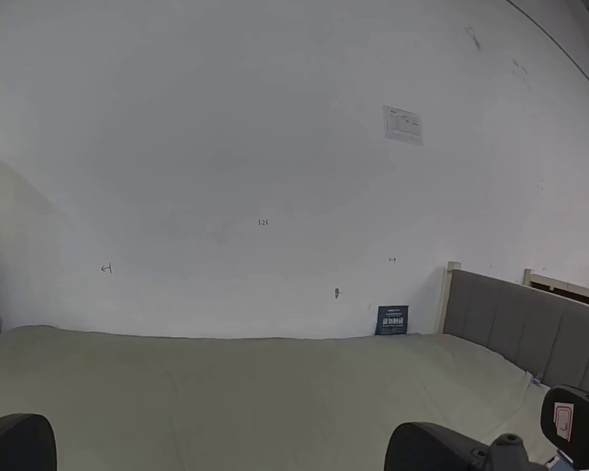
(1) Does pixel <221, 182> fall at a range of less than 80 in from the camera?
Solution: Yes
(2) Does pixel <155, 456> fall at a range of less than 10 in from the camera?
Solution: No
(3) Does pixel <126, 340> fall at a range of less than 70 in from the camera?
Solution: Yes
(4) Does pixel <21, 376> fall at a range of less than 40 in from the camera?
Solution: Yes
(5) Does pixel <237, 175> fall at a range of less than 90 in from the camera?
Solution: Yes
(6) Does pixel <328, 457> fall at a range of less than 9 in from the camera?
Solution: No
